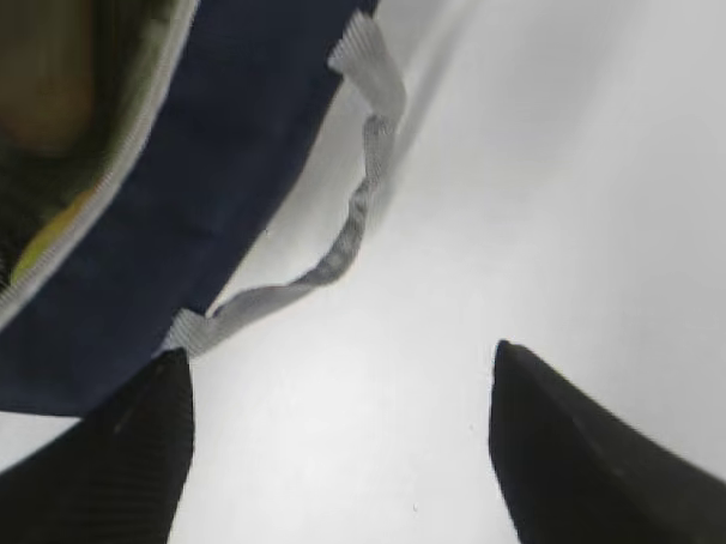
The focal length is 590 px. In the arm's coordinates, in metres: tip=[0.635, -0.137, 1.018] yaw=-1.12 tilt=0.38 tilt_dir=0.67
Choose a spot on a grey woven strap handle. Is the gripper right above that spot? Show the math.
Grey woven strap handle: at (362, 59)
Spot straight below the gripper: (366, 287)
Offset right in the image ~ 0.002 m
Offset up in the image ~ 0.091 m
Image right, in the arm's axes = (cos(yaw), sin(yaw)) = (cos(-1.12), sin(-1.12)) = (0.436, -0.900)
Image up, in the arm's axes = (-sin(yaw), cos(yaw)) = (0.900, 0.436)
Move = offset right * image right + offset up * image up = 0.002 * (0.436, -0.900) + 0.091 * (0.900, 0.436) = (0.083, 0.038) m
New position = tip + move = (0.635, -0.137) + (0.083, 0.038) = (0.718, -0.099) m
Length of the move = sqrt(0.083**2 + 0.038**2) = 0.091 m
Lined up (within 0.02 m)? 0.091 >= 0.02, so no
